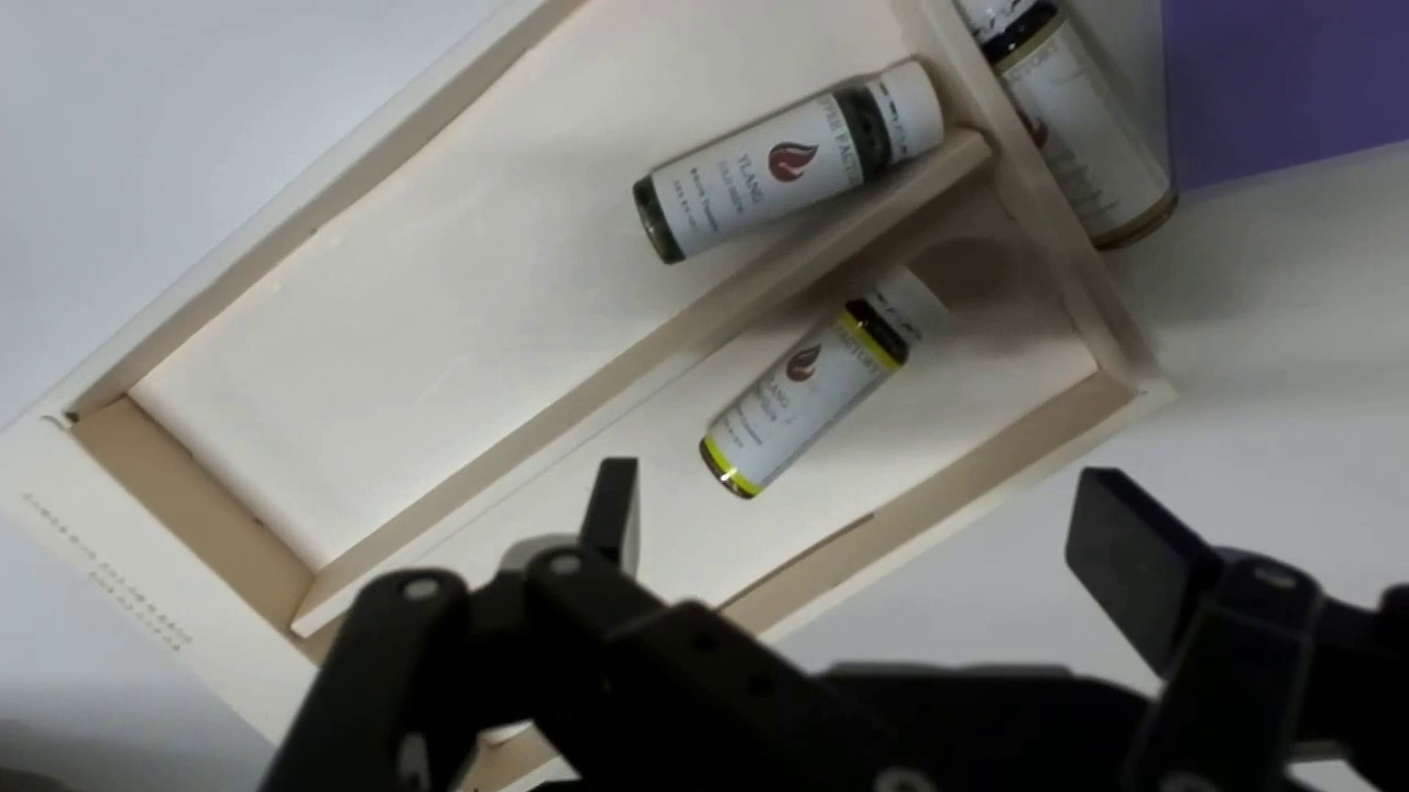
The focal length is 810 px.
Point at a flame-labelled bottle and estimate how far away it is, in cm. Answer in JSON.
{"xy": [829, 144], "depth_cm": 19.5}
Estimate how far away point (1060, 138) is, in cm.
20.0
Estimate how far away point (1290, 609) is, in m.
0.108
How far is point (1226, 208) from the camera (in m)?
0.227
